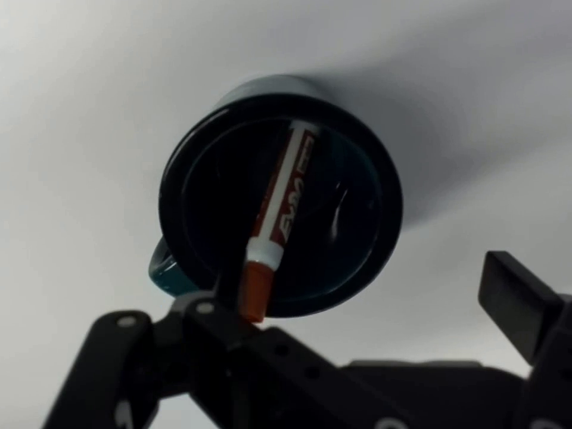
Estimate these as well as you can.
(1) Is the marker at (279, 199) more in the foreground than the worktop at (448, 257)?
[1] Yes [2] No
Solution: 1
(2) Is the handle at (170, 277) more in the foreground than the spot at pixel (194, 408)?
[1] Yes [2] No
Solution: 1
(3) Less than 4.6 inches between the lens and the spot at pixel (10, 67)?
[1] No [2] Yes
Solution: 1
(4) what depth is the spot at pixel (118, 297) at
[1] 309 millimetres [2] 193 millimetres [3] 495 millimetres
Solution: 1
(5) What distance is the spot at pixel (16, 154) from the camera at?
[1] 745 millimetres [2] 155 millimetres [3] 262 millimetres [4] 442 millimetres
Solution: 3
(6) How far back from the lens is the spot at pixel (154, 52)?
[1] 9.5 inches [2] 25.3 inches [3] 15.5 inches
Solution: 1
